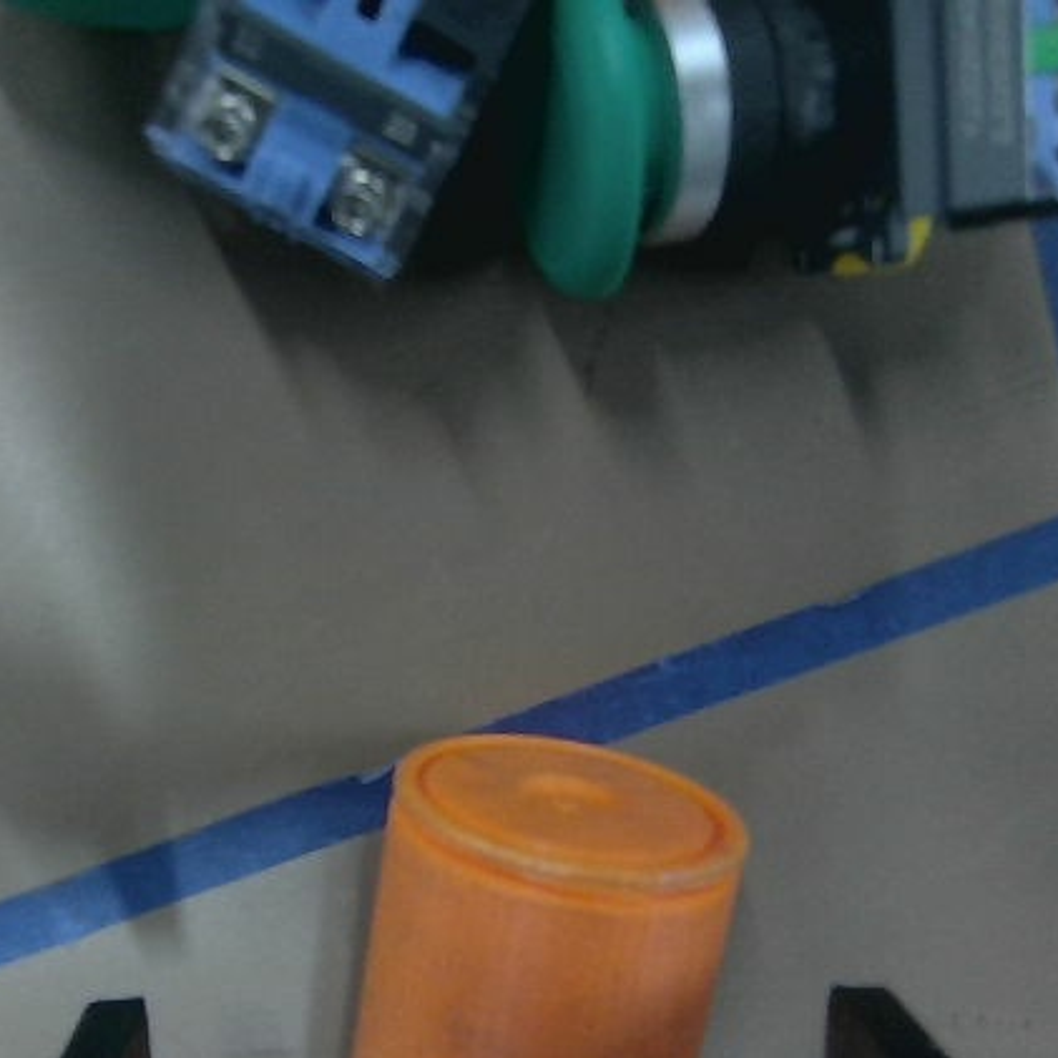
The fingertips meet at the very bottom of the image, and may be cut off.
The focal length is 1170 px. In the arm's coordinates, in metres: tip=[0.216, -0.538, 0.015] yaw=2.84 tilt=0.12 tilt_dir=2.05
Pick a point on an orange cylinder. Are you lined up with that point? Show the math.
Orange cylinder: at (544, 981)
Where the gripper would land: (479, 1025)
Error right in the picture: about 0.004 m
Error up in the picture: about 0.017 m
Picture right, in the arm's axes = (cos(yaw), sin(yaw)) = (cos(2.84), sin(2.84)) = (-0.955, 0.297)
Picture up, in the arm's axes = (-sin(yaw), cos(yaw)) = (-0.297, -0.955)
Move = error right * picture right + error up * picture up = 0.004 * (-0.955, 0.297) + 0.017 * (-0.297, -0.955) = (-0.009, -0.015) m
Goal = tip + move = (0.216, -0.538) + (-0.009, -0.015) = (0.207, -0.553) m
Distance to move = sqrt((-0.009)^2 + (-0.015)^2) = 0.017 m
Lined up (within 0.02 m)? 0.017 < 0.02, so yes
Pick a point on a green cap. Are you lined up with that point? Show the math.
Green cap: at (596, 136)
Where the gripper would land: (479, 1025)
Error right in the picture: about 0.011 m
Error up in the picture: about 0.112 m
Picture right, in the arm's axes = (cos(yaw), sin(yaw)) = (cos(2.84), sin(2.84)) = (-0.955, 0.297)
Picture up, in the arm's axes = (-sin(yaw), cos(yaw)) = (-0.297, -0.955)
Move = error right * picture right + error up * picture up = 0.011 * (-0.955, 0.297) + 0.112 * (-0.297, -0.955) = (-0.044, -0.104) m
Goal = tip + move = (0.216, -0.538) + (-0.044, -0.104) = (0.172, -0.642) m
Distance to move = sqrt((-0.044)^2 + (-0.104)^2) = 0.113 m
Lined up (within 0.02 m)? 0.113 >= 0.02, so no
